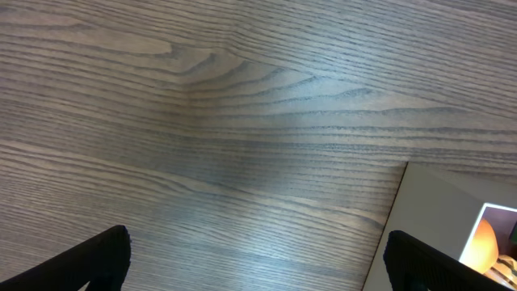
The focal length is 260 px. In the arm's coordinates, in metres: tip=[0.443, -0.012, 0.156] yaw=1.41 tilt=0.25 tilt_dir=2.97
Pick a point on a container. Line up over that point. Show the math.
Container: at (427, 218)
Where the gripper would land: (258, 147)
Offset right in the picture ~ 0.139 m
Offset up in the picture ~ -0.046 m
Picture right, in the arm's axes = (cos(yaw), sin(yaw)) = (cos(1.41), sin(1.41)) = (0.160, 0.987)
Picture up, in the arm's axes = (-sin(yaw), cos(yaw)) = (-0.987, 0.160)
Move = offset right * picture right + offset up * picture up = 0.139 * (0.160, 0.987) + (-0.046) * (-0.987, 0.160) = (0.068, 0.130) m
Goal = tip + move = (0.443, -0.012) + (0.068, 0.130) = (0.511, 0.118) m
Length of the move = sqrt(0.068**2 + 0.130**2) = 0.147 m
Already lined up (within 0.02 m)? 0.147 >= 0.02, so no
